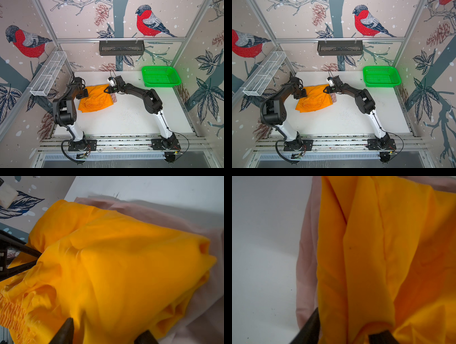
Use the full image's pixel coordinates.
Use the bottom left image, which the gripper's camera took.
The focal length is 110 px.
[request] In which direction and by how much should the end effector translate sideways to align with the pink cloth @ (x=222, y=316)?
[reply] About 10.9 cm right, I think.
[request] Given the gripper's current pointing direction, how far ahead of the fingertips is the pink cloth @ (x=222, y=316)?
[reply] 0.6 cm forward.
